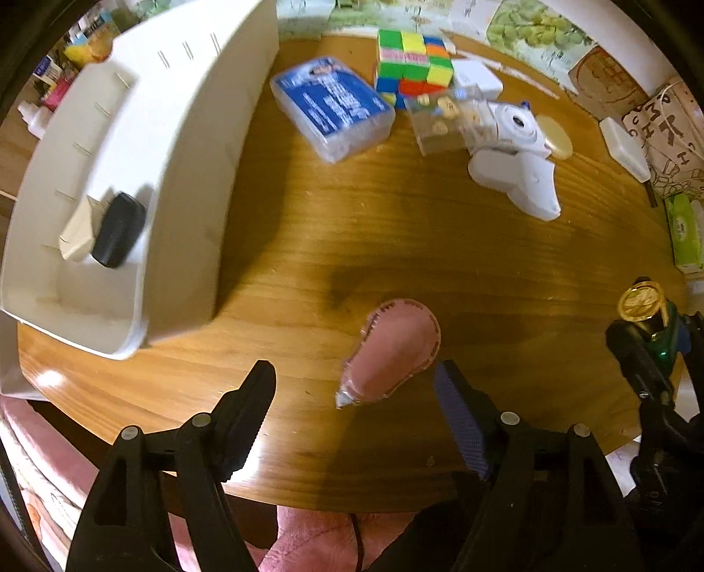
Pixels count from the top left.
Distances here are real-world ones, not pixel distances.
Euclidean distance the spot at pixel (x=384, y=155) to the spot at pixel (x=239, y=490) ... 28.2 cm.
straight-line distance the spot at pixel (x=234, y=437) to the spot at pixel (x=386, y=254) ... 14.1 cm.
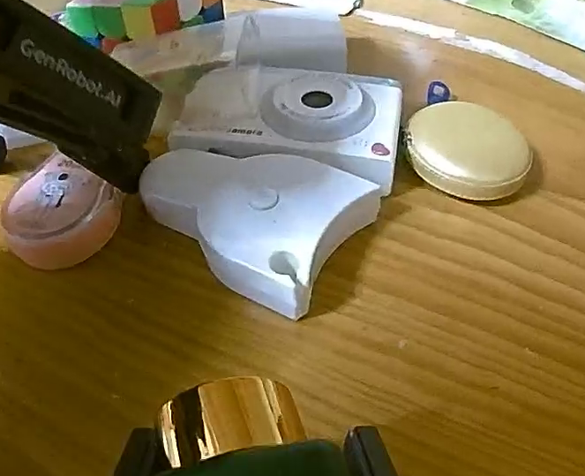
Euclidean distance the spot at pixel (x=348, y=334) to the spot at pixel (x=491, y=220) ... 7.7 cm.
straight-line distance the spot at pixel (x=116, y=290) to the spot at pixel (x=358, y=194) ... 9.1 cm.
